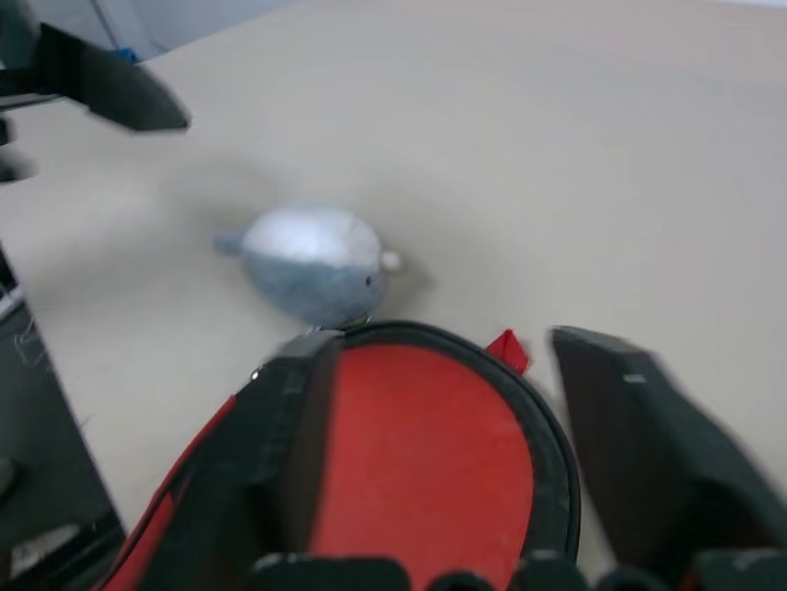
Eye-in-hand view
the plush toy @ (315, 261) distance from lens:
249 millimeters.
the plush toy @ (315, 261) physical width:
77 millimeters.
